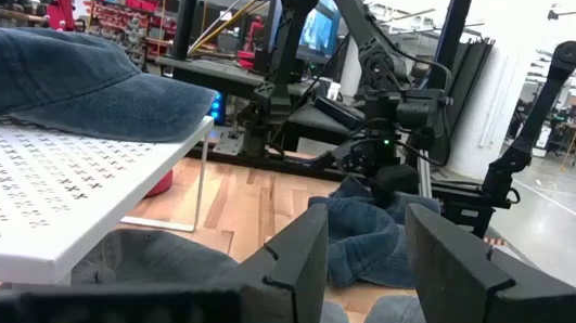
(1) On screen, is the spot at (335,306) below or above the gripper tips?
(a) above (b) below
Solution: (b)
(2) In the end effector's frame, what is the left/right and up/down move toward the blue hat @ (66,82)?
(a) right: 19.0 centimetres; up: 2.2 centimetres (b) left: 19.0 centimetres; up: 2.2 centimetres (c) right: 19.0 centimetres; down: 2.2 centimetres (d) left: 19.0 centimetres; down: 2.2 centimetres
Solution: (b)
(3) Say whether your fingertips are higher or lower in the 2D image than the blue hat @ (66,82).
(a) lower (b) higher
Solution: (a)
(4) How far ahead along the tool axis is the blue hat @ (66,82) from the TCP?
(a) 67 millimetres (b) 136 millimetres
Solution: (b)
